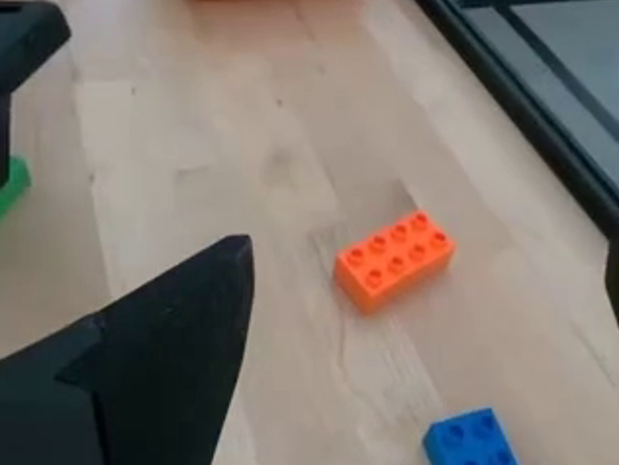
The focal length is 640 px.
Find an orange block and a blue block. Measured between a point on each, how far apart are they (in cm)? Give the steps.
Orange block: pixel (386, 263), depth: about 34.1 cm
Blue block: pixel (465, 442), depth: about 27.9 cm
Gap across the image: about 7.6 cm
Depth gap = 34.1 - 27.9 = 6.2 cm
Total distance = sqrt(gap across the image^2 + depth gap^2) = sqrt(7.6^2 + 6.2^2) = 9.8 cm
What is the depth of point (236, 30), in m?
0.50
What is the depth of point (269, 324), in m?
0.32
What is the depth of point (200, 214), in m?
0.37
